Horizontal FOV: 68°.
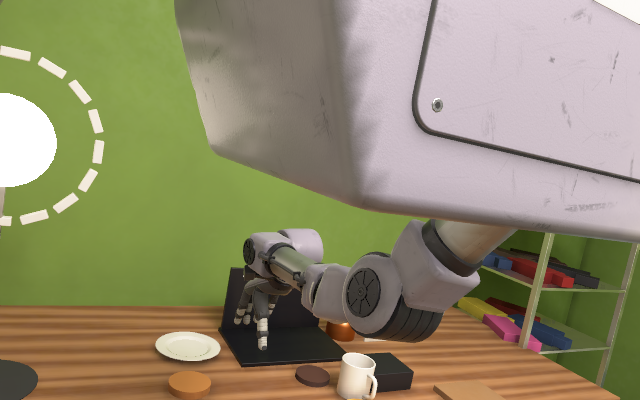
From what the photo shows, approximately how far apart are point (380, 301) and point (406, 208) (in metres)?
0.377

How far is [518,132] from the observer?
0.463 feet

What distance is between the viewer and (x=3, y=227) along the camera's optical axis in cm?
147.2

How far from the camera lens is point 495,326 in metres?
1.997

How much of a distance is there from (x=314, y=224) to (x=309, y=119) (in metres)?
1.854

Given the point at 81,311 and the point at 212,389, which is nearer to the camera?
the point at 212,389

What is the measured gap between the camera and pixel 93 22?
1482mm

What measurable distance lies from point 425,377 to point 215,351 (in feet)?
2.095

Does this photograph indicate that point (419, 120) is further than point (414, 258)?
No

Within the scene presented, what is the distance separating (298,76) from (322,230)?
1.880 meters

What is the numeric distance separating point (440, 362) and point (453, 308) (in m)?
0.693

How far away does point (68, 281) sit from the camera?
1.586 m

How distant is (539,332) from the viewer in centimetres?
204.0

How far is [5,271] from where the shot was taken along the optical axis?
4.910 feet

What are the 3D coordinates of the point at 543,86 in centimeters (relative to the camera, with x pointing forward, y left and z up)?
(14.2, -6.7, 3.4)

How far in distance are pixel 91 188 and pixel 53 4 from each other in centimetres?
57.2

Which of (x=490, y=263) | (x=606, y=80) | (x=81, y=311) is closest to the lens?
(x=606, y=80)

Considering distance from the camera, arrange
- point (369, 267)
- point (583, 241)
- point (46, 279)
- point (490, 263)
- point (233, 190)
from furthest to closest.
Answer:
1. point (583, 241)
2. point (490, 263)
3. point (233, 190)
4. point (46, 279)
5. point (369, 267)

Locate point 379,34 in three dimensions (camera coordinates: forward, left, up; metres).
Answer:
(0.115, -0.014, 0.040)

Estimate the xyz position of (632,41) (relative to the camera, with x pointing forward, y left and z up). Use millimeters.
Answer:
(158, -104, 53)

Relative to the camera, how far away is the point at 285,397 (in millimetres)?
1183

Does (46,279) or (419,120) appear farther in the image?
(46,279)

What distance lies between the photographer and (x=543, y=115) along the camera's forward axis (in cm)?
14.5
